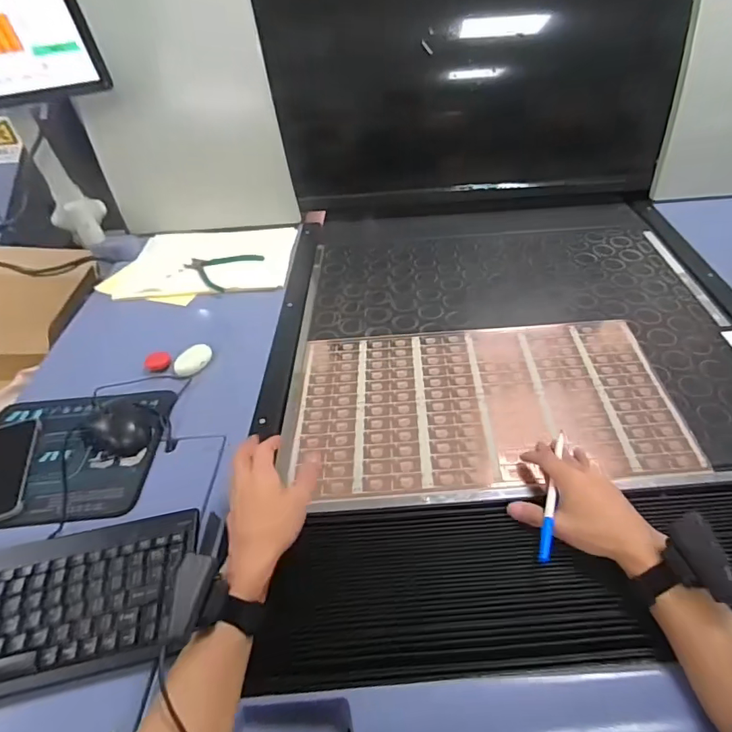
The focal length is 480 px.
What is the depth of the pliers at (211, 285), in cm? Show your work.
Edges: (184, 266), (264, 259)
Actual span across the line of sight: about 15.8 cm
Span in pixels = sqrt((264 - 184)^2 + (266 - 259)^2) = 80 px
Depth = focal length * actual span / span in pixels = 480 * 15.8 / 80 = 94.8 cm
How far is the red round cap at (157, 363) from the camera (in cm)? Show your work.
Edges: (144, 362), (171, 362)
Actual span across the line of sight: about 4.6 cm
Span in pixels = 171 - 144 = 27 px
Depth = focal length * actual span / span in pixels = 480 * 4.6 / 27 = 81.8 cm
